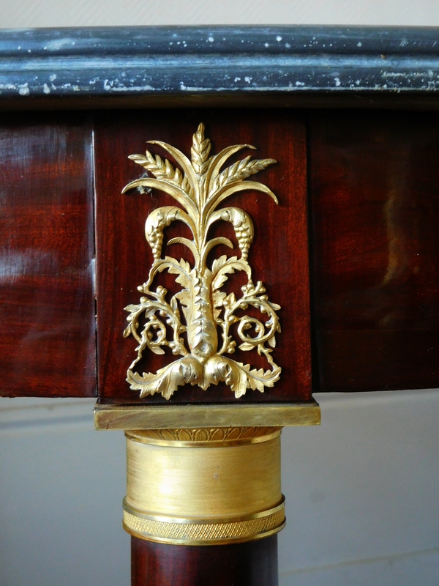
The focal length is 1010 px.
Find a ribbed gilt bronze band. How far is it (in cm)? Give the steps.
Pixel: (204, 486)
Opposite edges: (128, 487), (279, 483)
Size in pixels = √((279 - 128)² + (487 - 483)²) = 151 px
Actual size ≈ 6.0 cm
Depth = focal length × actual size / size in pixels = 1010 × 6.0 / 151 = 40.1 cm
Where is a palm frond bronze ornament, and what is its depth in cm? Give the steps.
Pixel: (201, 277)
Opposite edges: (199, 126), (203, 387)
Size in pixels = √((203 - 199)² + (387 - 126)²) = 261 px
Actual size ≈ 9.9 cm
Depth = focal length × actual size / size in pixels = 1010 × 9.9 / 261 = 38.3 cm
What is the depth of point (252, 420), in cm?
38.0
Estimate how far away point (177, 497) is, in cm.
39.7
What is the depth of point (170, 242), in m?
0.382
